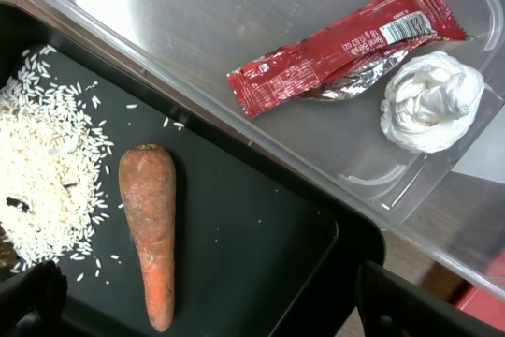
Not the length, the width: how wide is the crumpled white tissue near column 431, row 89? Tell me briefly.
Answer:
Around 48 mm, I'd say.
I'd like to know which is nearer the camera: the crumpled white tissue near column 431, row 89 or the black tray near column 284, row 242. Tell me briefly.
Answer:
The crumpled white tissue, by the look of it.
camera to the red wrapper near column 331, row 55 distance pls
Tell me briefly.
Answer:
It's about 175 mm away.
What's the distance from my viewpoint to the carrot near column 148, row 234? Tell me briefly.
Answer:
It's roughly 184 mm from the lens.
